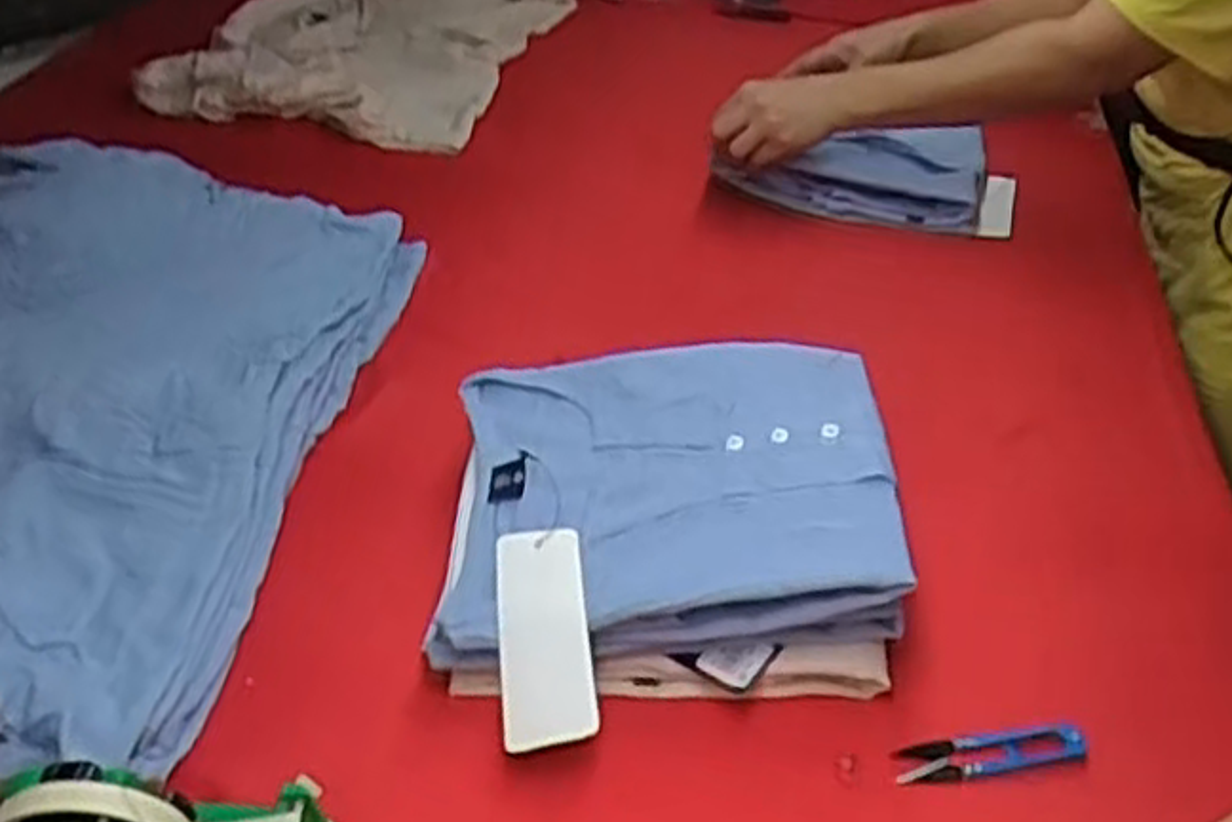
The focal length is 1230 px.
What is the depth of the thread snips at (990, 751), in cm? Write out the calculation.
Edge pixels: (897, 775), (1088, 748)
Actual size ≈ 10.4 cm
Size in pixels = √((1088 - 897)² + (775 - 748)²) = 193 px
Distance = focal length × actual size / size in pixels = 1230 × 10.4 / 193 = 66.3 cm
